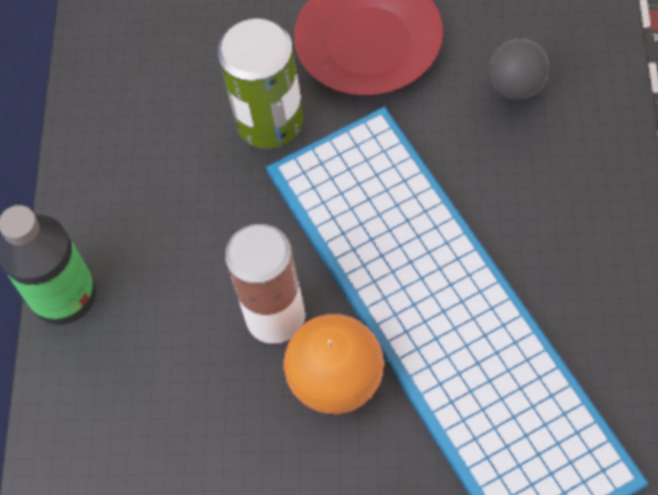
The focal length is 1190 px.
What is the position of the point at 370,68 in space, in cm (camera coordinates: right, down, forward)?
(4.1, -17.8, 119.3)

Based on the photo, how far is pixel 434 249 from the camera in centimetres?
108.4

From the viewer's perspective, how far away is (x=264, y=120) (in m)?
1.116

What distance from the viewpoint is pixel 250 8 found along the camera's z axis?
124.3cm

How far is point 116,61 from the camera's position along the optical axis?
4.019ft

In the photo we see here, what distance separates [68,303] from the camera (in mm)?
1061

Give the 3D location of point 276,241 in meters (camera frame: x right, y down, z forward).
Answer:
(-0.043, -0.005, 0.963)

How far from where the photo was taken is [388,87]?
1167 millimetres

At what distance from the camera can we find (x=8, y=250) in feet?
3.271

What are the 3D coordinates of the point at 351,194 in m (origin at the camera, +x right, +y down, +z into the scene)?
(0.021, -0.049, 1.113)

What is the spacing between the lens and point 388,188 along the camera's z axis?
1.114 m

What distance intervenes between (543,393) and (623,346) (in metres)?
0.090

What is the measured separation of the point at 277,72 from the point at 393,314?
0.237 m

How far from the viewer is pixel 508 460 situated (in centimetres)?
98.4
